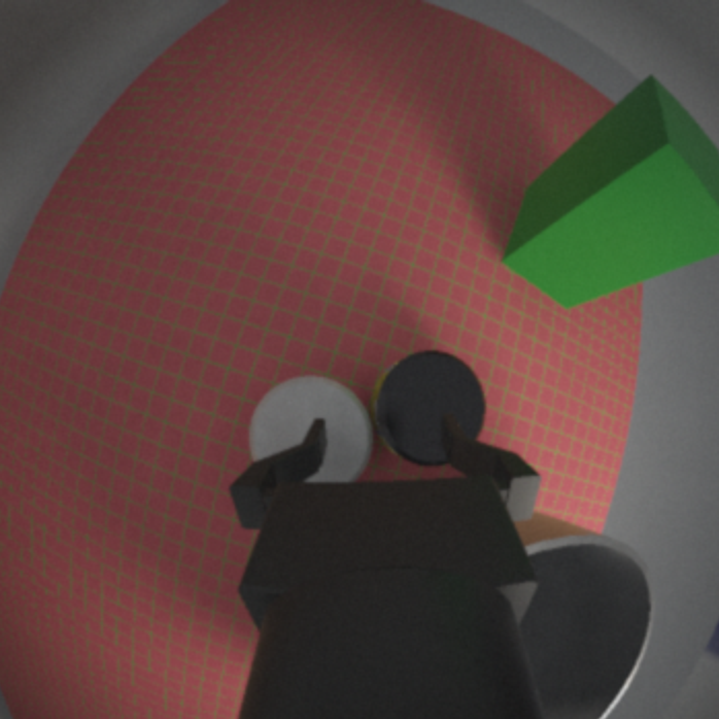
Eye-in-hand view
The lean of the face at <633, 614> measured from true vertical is 1°.
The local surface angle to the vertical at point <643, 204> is 0°.
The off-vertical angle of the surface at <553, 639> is 6°.
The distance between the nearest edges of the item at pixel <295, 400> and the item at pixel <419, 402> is 0.5 cm.
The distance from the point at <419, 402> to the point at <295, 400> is 8.5 cm.
